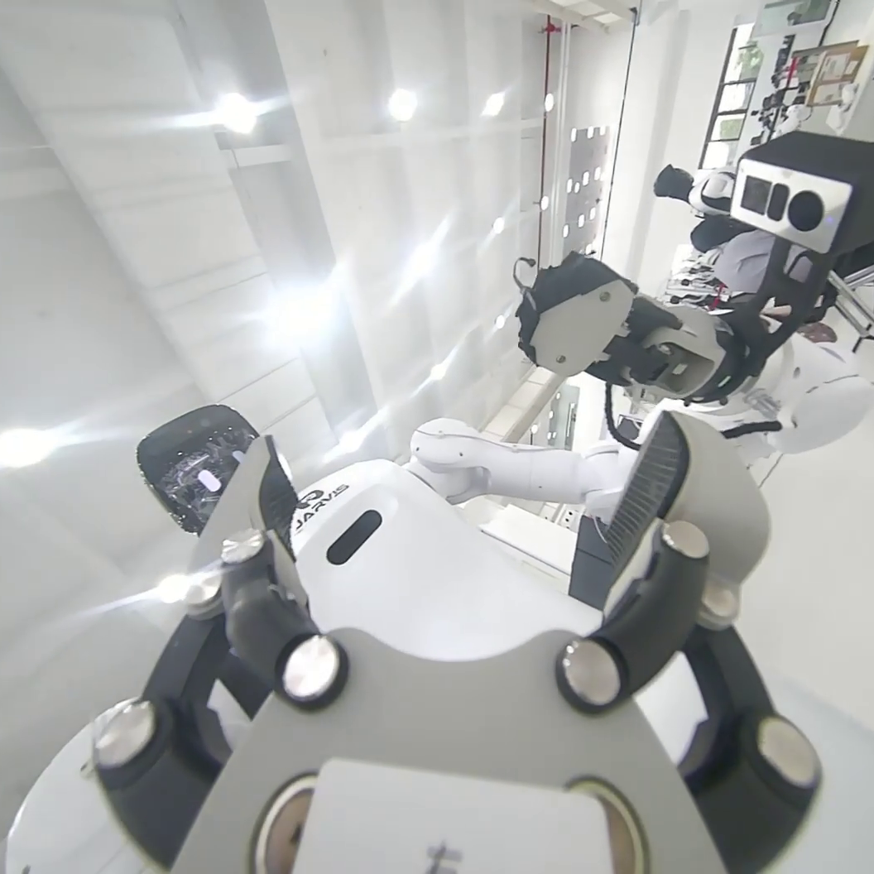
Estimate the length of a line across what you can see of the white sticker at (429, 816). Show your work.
Real size ~ 3.6 cm
Opposite edges: (308, 816), (604, 816)
Apparent size = 604 - 308 = 296 px
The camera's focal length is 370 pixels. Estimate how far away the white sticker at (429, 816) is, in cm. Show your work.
Depth = focal length * real size / apparent size = 370 * 3.6 / 296 = 4.5 cm
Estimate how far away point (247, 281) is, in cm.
388.0
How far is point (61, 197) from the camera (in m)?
2.958
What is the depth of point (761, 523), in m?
0.075
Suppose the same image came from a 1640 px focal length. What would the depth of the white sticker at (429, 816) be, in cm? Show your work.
Depth = focal length * real size / apparent size = 1640 * 3.6 / 296 = 19.9 cm
